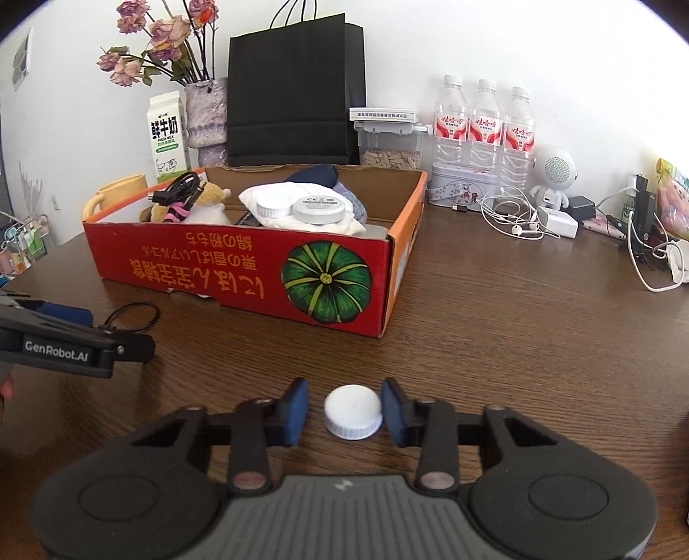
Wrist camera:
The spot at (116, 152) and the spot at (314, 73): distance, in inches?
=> Approx. 32.3 in
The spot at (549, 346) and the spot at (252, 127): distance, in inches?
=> Approx. 23.1 in
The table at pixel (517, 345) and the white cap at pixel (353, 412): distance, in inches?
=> Approx. 5.4 in
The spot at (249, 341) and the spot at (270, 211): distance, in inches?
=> Approx. 4.0 in
